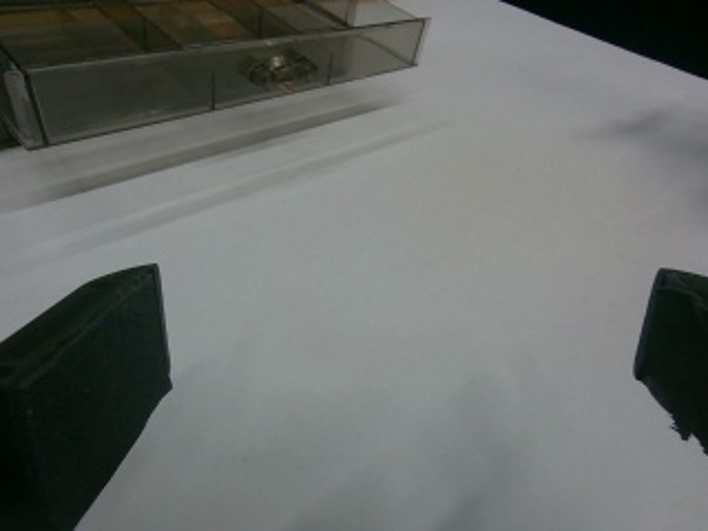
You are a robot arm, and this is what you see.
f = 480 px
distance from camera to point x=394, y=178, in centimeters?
About 27.3 centimeters.
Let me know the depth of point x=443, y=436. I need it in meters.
About 0.159 meters.
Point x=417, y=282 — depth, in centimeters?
About 21.2 centimeters.
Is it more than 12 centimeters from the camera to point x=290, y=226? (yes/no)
Yes.
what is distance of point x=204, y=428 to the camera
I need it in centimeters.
About 14.9 centimeters.
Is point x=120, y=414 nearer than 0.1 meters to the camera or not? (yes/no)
Yes.
